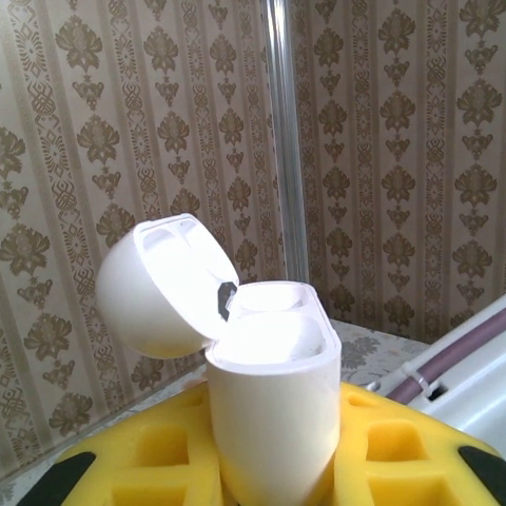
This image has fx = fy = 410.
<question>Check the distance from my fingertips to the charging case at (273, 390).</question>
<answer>The gap is 3.9 cm.</answer>
